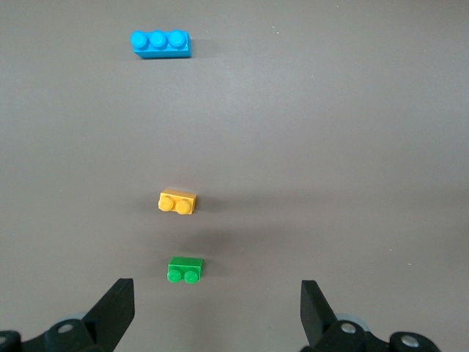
With y measured upward from the image's bottom edge, is the y of the yellow block @ 178,203 less than the y of the blue brick @ 160,42?
Answer:
Yes.
Reading the picture as a north-up map, is the green brick @ 185,269 further south than the yellow block @ 178,203?
Answer:
Yes.
If the blue brick @ 160,42 were pushed a little toward the right edge of the frame, would it get farther from the centre?
Answer:
No.
Going to the green brick @ 185,269 and then back again, does the gripper move rightward first, in the camera's view?
Answer:
No.
